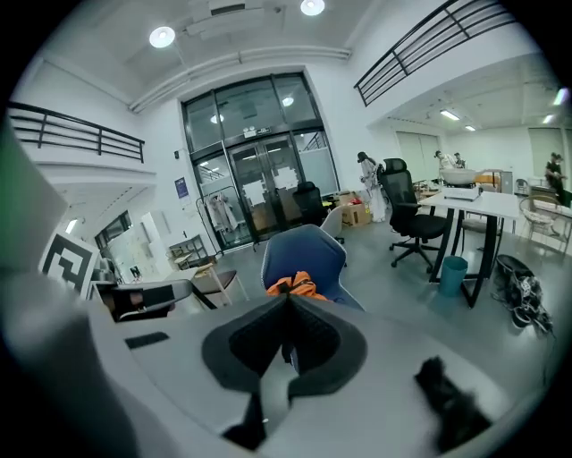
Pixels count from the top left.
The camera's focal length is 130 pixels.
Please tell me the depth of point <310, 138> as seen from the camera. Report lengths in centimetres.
About 311.9 cm.

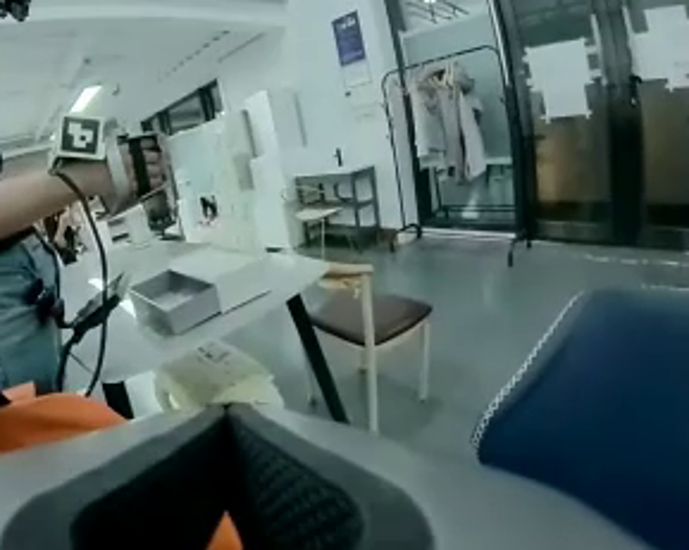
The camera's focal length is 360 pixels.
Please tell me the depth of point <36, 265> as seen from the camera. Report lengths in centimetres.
About 44.2 cm.

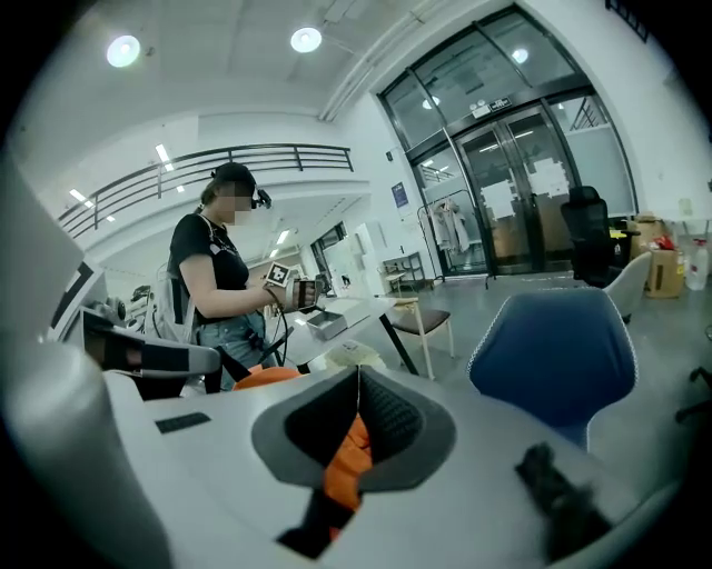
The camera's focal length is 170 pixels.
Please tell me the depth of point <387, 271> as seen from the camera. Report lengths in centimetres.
About 371.7 cm.

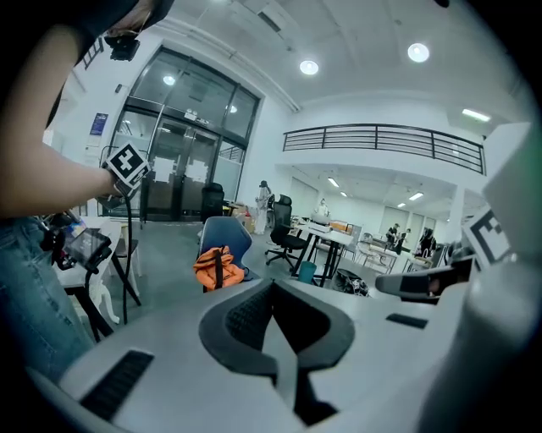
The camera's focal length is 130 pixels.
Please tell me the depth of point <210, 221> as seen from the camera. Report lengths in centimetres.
About 83.1 cm.

